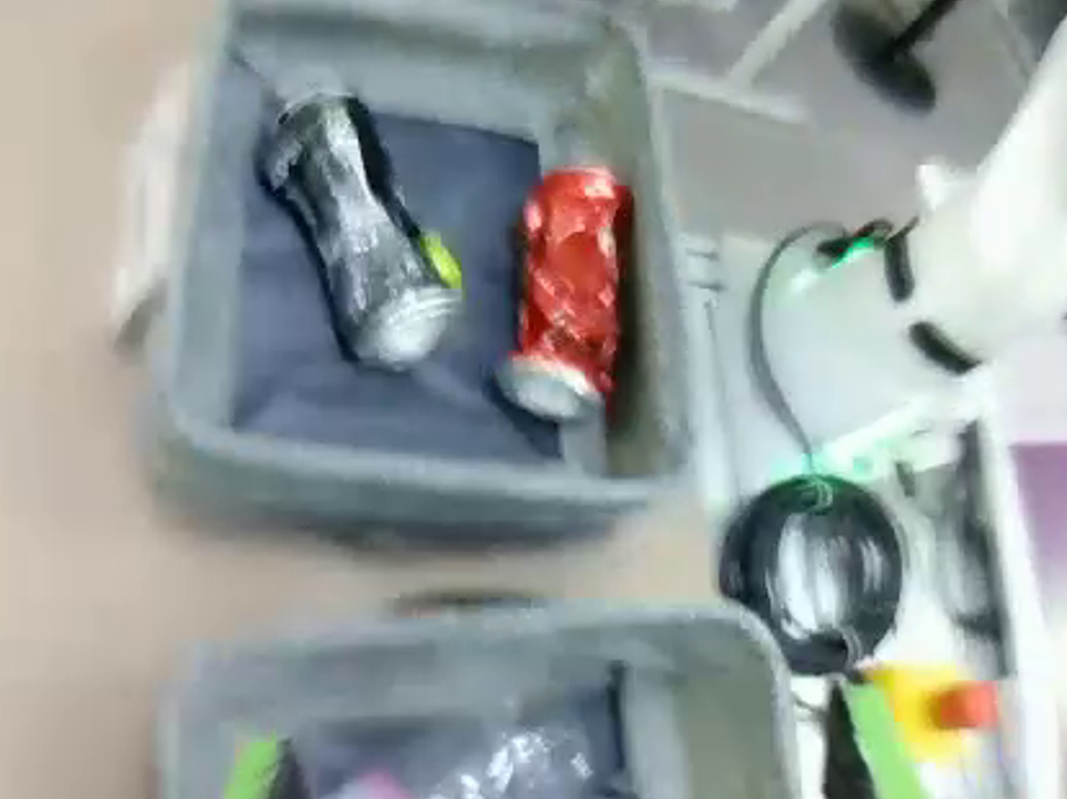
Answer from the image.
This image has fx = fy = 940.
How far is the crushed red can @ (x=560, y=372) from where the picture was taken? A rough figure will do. 42 cm
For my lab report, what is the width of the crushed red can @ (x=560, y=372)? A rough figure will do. 4 cm
